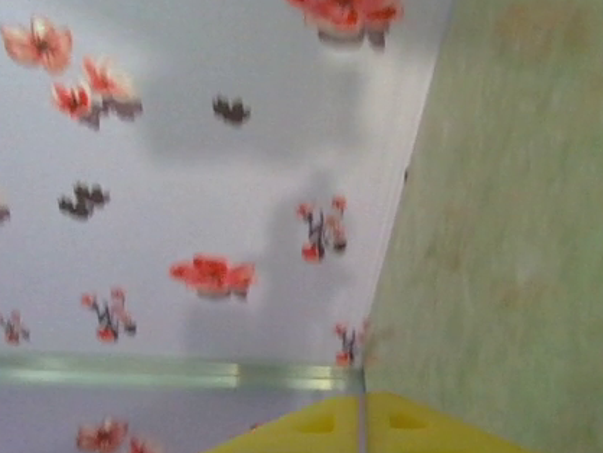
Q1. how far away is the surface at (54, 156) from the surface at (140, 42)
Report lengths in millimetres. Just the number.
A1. 188

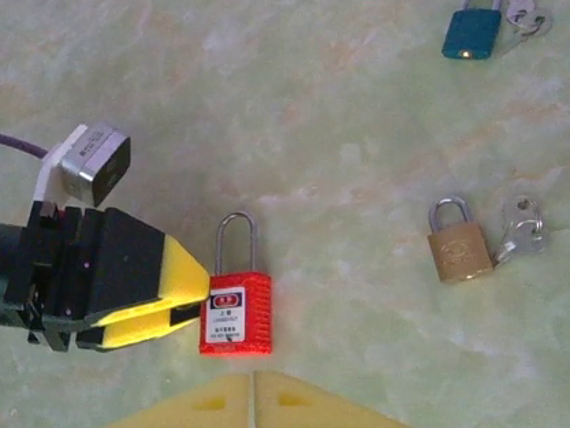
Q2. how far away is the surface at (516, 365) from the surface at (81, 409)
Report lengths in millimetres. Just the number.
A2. 286

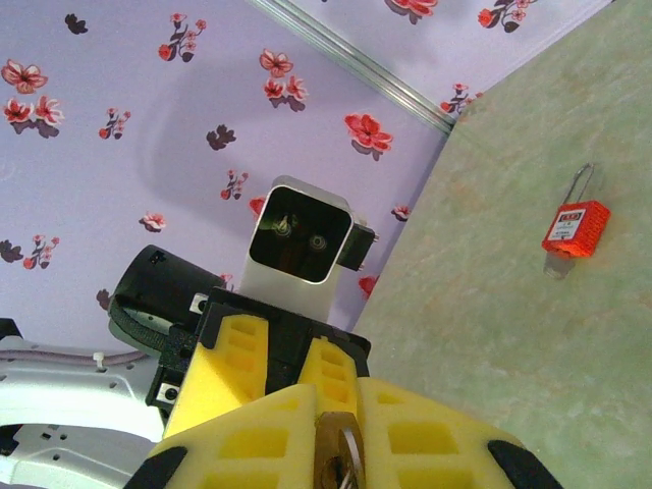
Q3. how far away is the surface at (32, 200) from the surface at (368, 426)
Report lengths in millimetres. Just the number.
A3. 836

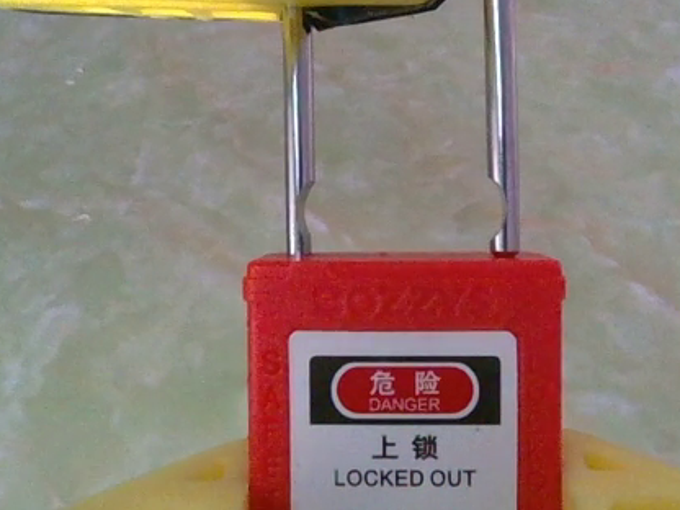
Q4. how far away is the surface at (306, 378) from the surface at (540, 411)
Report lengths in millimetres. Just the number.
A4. 27

